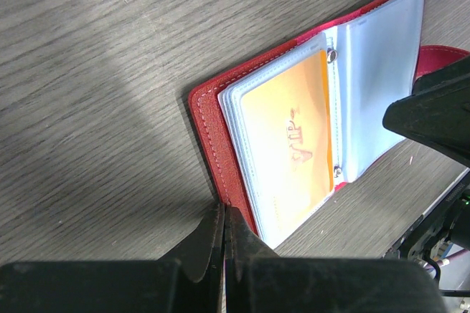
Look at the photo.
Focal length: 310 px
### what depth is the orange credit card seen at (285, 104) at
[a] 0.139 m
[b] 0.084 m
[a]

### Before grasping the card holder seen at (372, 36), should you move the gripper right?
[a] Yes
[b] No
[a]

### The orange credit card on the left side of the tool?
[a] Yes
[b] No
[b]

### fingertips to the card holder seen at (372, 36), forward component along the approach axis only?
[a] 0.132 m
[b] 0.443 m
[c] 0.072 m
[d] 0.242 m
[c]

